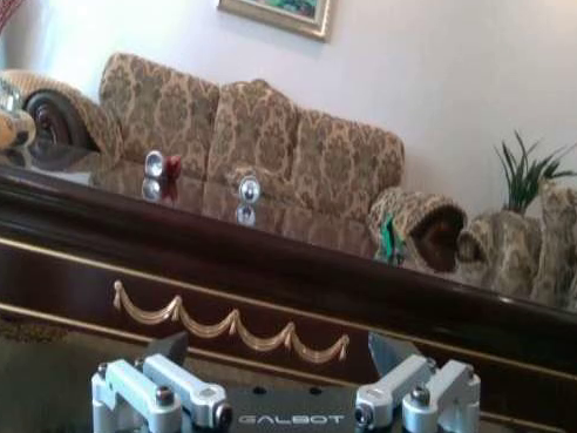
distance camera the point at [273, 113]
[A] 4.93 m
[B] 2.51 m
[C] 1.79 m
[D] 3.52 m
B
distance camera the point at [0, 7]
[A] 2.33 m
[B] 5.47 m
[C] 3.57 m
A
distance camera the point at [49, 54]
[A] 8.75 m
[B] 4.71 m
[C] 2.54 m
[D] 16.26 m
C
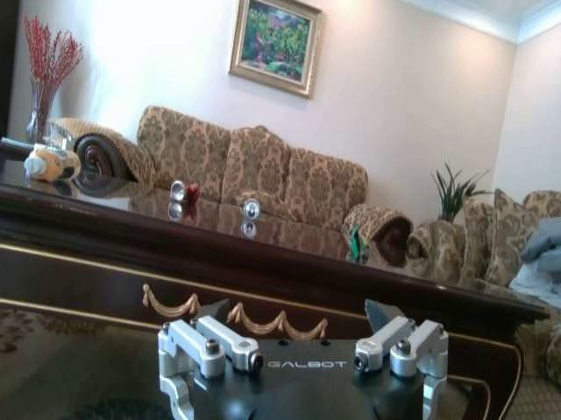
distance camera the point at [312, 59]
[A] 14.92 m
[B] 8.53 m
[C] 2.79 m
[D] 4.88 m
C
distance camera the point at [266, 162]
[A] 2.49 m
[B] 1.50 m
A
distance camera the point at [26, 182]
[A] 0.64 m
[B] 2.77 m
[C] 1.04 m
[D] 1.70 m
A
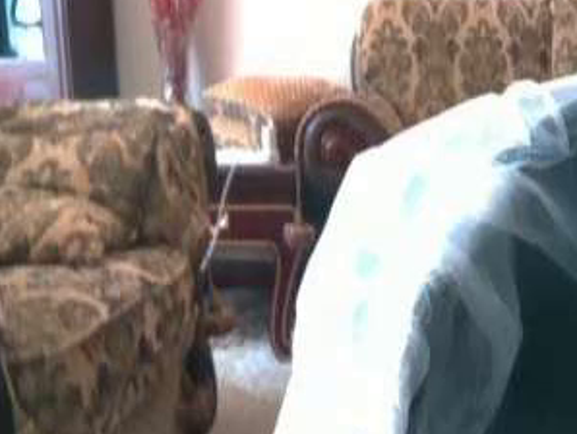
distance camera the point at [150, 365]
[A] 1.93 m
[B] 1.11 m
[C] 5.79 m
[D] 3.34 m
B
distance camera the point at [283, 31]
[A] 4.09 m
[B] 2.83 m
B
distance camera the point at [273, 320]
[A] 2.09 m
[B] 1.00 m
A
